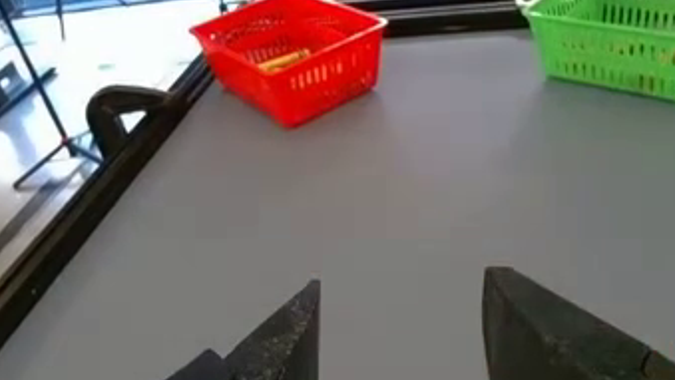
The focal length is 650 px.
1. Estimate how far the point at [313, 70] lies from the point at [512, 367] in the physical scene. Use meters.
Just about 0.421 meters.
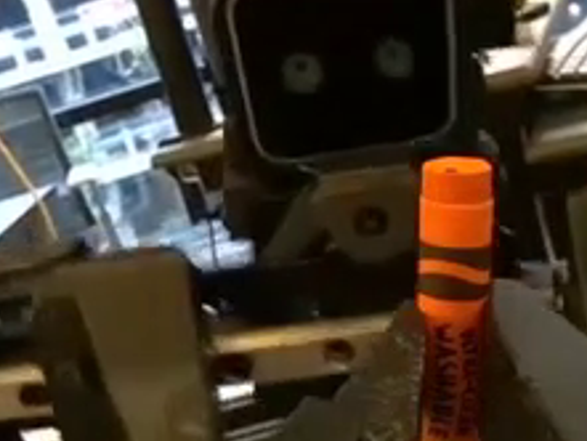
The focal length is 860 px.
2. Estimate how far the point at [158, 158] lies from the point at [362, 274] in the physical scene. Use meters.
Just about 0.891 meters.
